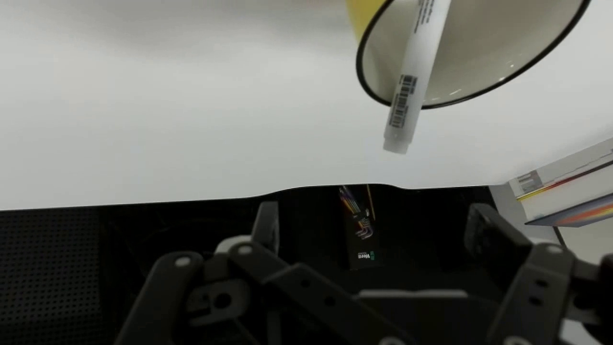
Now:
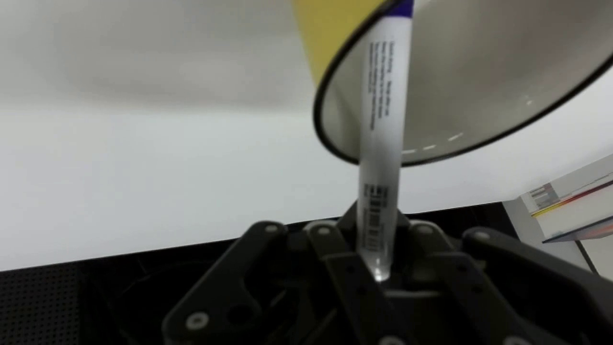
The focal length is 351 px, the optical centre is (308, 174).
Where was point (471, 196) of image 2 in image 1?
[465, 175]
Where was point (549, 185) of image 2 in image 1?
[534, 172]
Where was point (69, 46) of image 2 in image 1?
out of view
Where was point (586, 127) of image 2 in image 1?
[572, 116]
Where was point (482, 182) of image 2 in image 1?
[476, 161]
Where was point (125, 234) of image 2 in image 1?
[160, 177]
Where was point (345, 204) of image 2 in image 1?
[353, 169]
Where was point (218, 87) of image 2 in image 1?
[273, 42]
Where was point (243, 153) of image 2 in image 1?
[278, 106]
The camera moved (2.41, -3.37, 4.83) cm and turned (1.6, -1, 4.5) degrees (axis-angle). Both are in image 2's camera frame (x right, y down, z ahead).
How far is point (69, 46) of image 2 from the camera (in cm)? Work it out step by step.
Match in image 1: out of view, so can't triangulate
Depth ≈ 15.8 cm
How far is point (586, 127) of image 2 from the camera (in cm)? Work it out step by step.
Match in image 1: (572, 116)
Lens distortion: small
Without the rotation = (572, 116) rotated by (-1.6, 1, -4.5) degrees = (575, 104)
Parallax in y = 104 − 127 = -23 px
Pixels from centre = 104 − 174 = -70 px
Depth = (focal length × move down − pixels from centre × move ahead) ÷ parallax = (351 × (-3.37) − (-70) × 4.83) ÷ (-23) = (-1182.87 − (-338.1)) ÷ (-23) = -844.77 ÷ (-23) = 36.7 cm
